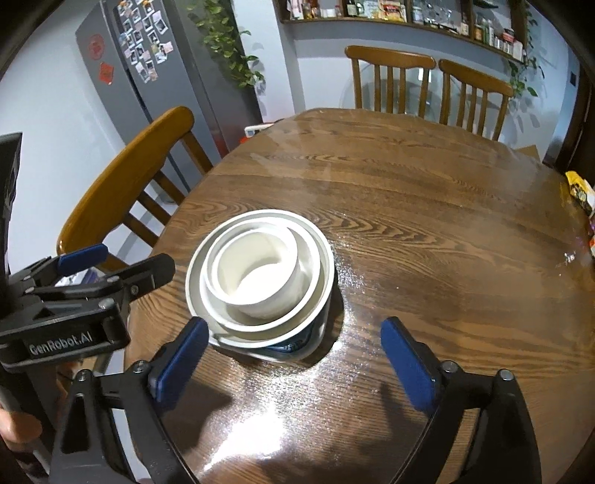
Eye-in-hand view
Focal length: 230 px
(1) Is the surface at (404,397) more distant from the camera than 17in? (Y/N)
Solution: N
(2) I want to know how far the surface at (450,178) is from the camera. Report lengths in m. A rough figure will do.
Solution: I'd say 0.33m.
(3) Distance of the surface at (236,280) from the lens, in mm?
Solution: The camera is 232mm from the surface at (236,280).
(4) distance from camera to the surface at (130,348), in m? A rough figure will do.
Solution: Maybe 0.24m.
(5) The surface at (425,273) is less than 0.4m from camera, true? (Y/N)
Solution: Y
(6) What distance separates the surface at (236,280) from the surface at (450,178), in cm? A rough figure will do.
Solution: It comes to 39cm.
